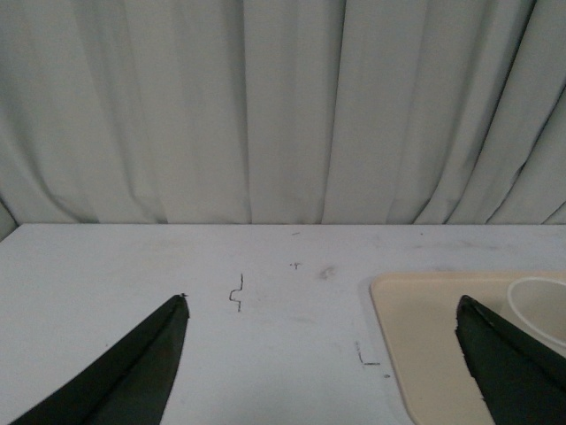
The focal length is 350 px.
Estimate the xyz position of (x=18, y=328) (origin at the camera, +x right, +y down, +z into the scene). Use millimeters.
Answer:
(-315, 131, 417)

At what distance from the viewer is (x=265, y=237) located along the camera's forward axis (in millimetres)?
580

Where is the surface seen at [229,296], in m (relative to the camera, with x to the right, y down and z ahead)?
(-0.070, 0.103, 0.463)

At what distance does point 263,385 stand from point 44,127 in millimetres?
466

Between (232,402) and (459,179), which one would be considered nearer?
(232,402)

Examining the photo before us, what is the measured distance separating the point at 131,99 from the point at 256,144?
0.595ft

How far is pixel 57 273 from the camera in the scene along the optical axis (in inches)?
19.82

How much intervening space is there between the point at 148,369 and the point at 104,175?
1.759 ft

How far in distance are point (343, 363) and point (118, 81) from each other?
44.9cm

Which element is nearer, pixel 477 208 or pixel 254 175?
pixel 254 175

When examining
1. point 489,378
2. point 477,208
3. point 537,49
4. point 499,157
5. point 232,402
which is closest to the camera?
point 489,378

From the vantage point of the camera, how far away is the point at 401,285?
47.9 centimetres

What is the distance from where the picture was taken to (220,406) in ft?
1.09

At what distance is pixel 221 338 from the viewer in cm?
40.3

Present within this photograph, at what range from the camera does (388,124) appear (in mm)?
481

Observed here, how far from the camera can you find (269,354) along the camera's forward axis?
1.260 feet

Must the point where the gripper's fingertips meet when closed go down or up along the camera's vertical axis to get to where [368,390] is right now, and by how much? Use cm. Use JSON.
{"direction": "down", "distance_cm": 14.9}

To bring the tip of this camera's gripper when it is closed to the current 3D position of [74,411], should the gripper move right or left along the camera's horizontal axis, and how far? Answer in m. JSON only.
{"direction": "left", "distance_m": 0.044}

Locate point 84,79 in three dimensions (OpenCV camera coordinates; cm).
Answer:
(-25.7, -17.9, 45.4)

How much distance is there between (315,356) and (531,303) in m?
0.24

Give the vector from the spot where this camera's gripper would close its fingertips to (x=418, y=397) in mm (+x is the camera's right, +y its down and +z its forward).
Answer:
(122, 151, 234)

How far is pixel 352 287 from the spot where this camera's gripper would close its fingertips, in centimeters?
39.1

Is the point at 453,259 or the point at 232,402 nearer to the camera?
the point at 232,402

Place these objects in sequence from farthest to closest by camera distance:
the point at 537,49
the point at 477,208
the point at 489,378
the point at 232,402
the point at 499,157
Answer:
1. the point at 477,208
2. the point at 499,157
3. the point at 537,49
4. the point at 232,402
5. the point at 489,378

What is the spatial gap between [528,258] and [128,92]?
629 mm

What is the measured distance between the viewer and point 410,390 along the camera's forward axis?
1.125 feet

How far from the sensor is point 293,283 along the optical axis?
0.48 m
